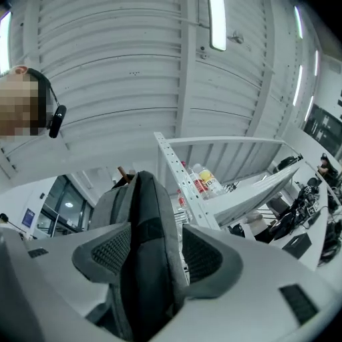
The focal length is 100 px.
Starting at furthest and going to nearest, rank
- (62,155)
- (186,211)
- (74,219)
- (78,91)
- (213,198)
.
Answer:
(74,219) → (62,155) → (78,91) → (186,211) → (213,198)

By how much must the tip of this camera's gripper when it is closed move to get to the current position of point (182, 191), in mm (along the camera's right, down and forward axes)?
(60, 10, 210)

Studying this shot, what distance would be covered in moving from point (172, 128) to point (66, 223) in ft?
15.380

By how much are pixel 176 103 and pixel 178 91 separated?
16.2 centimetres

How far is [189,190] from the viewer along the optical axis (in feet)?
1.027

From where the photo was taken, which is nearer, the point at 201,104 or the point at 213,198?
the point at 213,198

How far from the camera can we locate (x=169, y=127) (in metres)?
1.535

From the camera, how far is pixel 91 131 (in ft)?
3.621

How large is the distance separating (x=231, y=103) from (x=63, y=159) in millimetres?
2954

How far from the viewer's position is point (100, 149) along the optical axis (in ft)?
3.993

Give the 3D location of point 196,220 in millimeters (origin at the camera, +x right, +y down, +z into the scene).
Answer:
(66, 126, 244)

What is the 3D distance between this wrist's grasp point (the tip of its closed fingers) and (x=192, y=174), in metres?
0.298

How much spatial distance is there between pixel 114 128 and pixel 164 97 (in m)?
0.819

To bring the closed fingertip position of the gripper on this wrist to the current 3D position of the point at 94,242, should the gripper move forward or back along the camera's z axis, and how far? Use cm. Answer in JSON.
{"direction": "back", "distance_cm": 5.5}

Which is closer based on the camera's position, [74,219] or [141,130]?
[141,130]

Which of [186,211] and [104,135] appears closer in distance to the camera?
[186,211]

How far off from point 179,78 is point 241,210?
62.87 inches

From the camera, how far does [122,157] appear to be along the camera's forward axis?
131.5 cm

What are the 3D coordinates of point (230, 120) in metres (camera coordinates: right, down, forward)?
(1.201, -0.988, 1.802)

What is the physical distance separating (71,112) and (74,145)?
0.516m

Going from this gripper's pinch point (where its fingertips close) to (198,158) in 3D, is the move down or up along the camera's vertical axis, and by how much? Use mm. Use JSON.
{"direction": "up", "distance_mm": 142}

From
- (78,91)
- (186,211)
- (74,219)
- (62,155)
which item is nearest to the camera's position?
(186,211)

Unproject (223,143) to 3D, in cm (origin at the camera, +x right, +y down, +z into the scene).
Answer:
(39.2, -20.3, 71.4)

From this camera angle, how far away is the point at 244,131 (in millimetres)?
2132

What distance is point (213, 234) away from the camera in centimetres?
7.7

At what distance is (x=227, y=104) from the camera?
153.9cm

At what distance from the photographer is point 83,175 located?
2.817 meters
